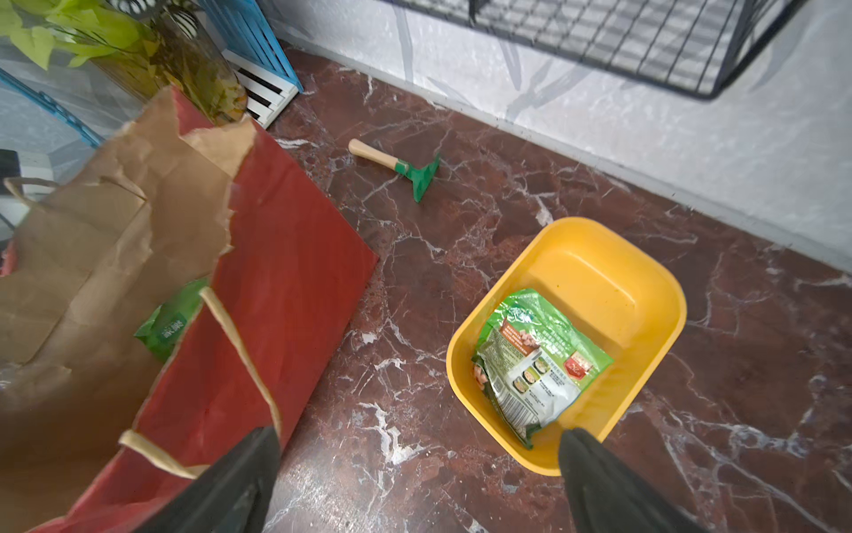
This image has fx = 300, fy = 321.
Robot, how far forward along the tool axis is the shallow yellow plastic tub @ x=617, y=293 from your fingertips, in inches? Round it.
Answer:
Around 10 in
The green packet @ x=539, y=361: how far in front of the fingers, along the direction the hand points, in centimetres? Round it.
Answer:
Around 21 cm
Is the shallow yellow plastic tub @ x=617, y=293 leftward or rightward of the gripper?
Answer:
Right
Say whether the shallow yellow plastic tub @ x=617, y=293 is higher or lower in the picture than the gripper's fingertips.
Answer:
Higher
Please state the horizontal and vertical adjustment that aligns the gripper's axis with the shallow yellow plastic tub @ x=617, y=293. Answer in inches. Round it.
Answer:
Right 10 in; down 4 in
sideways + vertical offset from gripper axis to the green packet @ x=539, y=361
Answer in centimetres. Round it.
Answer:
Right 14 cm; down 16 cm
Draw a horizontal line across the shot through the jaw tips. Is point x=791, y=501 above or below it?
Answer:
Below
